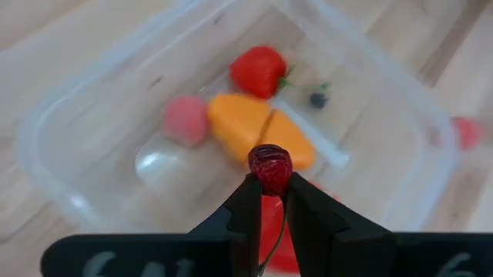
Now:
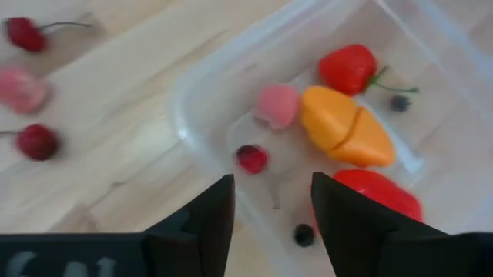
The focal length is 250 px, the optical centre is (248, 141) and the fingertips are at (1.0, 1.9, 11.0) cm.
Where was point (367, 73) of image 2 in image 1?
[275, 74]
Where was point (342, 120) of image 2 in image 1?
[252, 127]
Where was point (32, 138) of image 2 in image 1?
out of view
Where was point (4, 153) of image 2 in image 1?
out of view
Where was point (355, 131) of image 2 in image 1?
[266, 136]
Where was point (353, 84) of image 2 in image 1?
[263, 86]
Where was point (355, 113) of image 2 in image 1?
[267, 117]
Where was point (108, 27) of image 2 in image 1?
out of view
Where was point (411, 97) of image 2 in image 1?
[327, 93]
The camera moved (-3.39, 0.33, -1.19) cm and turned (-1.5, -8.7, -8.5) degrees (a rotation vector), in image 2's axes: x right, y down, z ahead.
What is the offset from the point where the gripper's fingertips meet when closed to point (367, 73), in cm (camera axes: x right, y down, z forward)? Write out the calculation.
In image 1: (275, 74)
Lens distortion: small
Without the rotation = (275, 74) rotated by (1.5, 8.7, 8.5) degrees = (325, 73)
Shift in x = 325 − 367 = -42 px
Pixels from centre = 325 − 248 = 77 px
Depth = (focal length × move right − pixels from centre × move ahead) ÷ shift = (250 × (-3.39) − 77 × (-1.19)) ÷ (-42) = (-847.5 − (-91.63)) ÷ (-42) = -755.87 ÷ (-42) = 18.0 cm
Right of the camera = (x − centre x) × depth ÷ focal length = (367 − 248) × 18.0 ÷ 250 = 8.6 cm
Down from the camera = (y − centre y) × depth ÷ focal length = (73 − 141) × 18.0 ÷ 250 = -4.9 cm
Offset = (right, down, depth) − fingertips = (8.6, -4.9, 18.0) − (1.0, 1.9, 11.0) = (7.6, -6.8, 7.0) cm
Between the fingers? no
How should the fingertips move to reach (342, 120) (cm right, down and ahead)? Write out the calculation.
In image 1: (252, 127)
Lens distortion: small
Without the rotation = (252, 127) rotated by (1.5, 8.7, 8.5) degrees = (293, 124)
Shift in x = 293 − 342 = -49 px
Pixels from centre = 293 − 248 = 45 px
Depth = (focal length × move right − pixels from centre × move ahead) ÷ shift = (250 × (-3.39) − 45 × (-1.19)) ÷ (-49) = (-847.5 − (-53.55)) ÷ (-49) = -793.95 ÷ (-49) = 16.2 cm
Right of the camera = (x − centre x) × depth ÷ focal length = (342 − 248) × 16.2 ÷ 250 = 6.1 cm
Down from the camera = (y − centre y) × depth ÷ focal length = (120 − 141) × 16.2 ÷ 250 = -1.4 cm
Offset = (right, down, depth) − fingertips = (6.1, -1.4, 16.2) − (1.0, 1.9, 11.0) = (5.1, -3.3, 5.2) cm
Between the fingers? no
